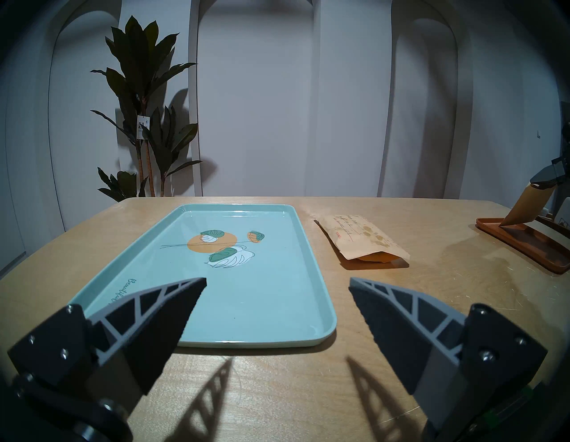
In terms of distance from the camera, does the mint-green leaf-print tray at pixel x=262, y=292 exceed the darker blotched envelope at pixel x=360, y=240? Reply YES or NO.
NO
